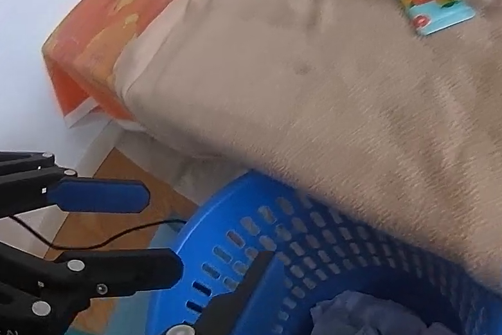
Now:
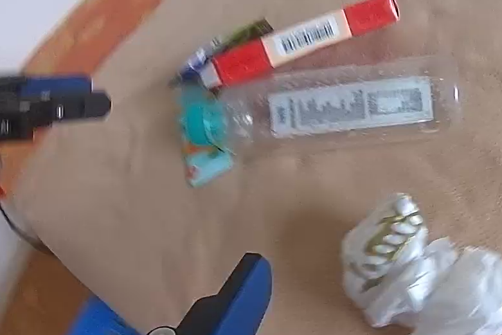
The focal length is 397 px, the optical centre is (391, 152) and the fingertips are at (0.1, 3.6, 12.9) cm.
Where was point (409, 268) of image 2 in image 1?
out of view
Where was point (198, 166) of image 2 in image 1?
[427, 15]
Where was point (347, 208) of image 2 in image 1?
out of view
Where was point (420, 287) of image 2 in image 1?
out of view
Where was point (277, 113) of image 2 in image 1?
out of view
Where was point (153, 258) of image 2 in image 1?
[373, 109]
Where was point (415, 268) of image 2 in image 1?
out of view
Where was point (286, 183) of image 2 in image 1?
out of view
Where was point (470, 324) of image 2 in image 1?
out of view
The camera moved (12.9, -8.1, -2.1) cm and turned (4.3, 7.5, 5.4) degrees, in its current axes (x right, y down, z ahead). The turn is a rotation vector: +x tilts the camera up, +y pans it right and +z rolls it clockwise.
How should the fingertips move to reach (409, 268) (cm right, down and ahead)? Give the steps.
In image 1: out of view, so can't triangulate
Depth ~ 17.5 cm
Right of the camera ~ 0.8 cm
Down from the camera ~ 5.3 cm
From the fingertips = (right, down, depth) - fingertips = (0.8, 5.3, 17.5) - (0.1, 3.6, 12.9) = (0.7, 1.7, 4.6) cm
Between the fingers? no
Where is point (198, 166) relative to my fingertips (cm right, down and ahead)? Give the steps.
In image 1: (427, 15)
Lens distortion: too large to triangulate
Depth ~ 27.3 cm
Right of the camera ~ -14.5 cm
Down from the camera ~ 1.1 cm
From the fingertips = (right, down, depth) - fingertips = (-14.5, 1.1, 27.3) - (0.1, 3.6, 12.9) = (-14.6, -2.5, 14.4) cm
Between the fingers? no
